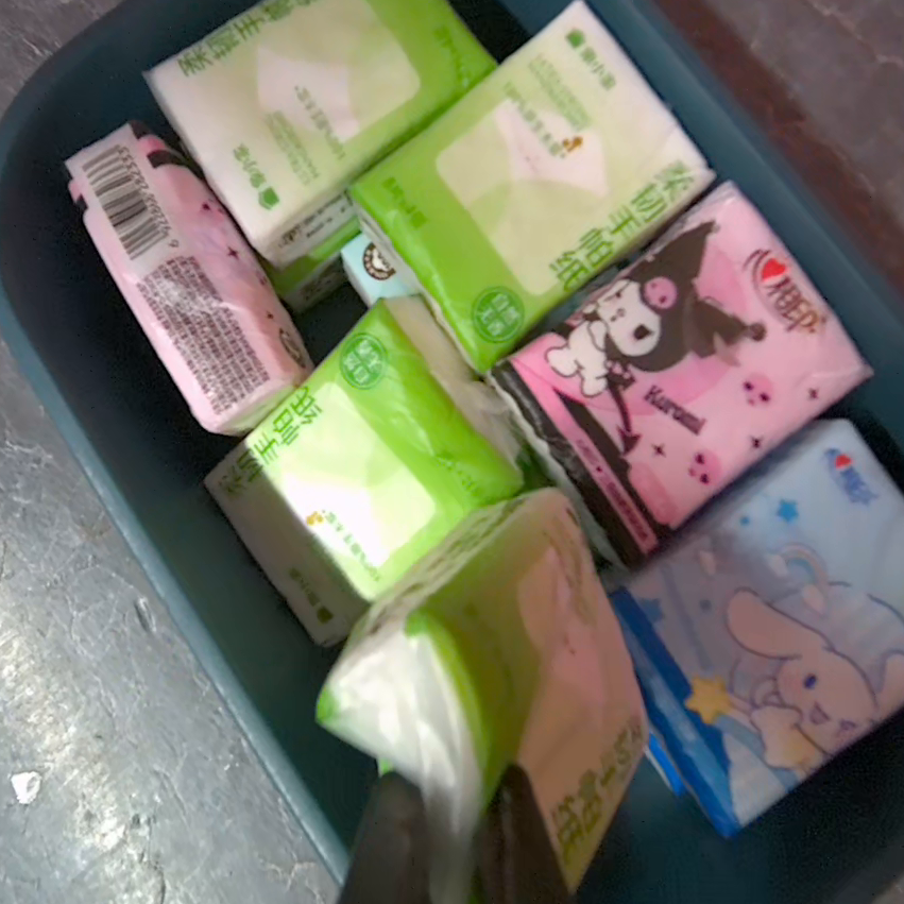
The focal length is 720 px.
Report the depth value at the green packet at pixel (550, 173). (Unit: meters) The green packet at pixel (550, 173) sits about 0.170m away.
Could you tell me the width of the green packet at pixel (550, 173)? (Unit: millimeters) 51mm or so.
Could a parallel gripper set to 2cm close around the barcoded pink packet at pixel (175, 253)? no
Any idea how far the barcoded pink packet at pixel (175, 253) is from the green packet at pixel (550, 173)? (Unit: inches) Somewhere around 3.6in.
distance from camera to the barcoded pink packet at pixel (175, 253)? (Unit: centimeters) Looks like 17.1cm.
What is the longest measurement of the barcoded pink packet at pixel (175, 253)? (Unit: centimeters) 7.4cm.
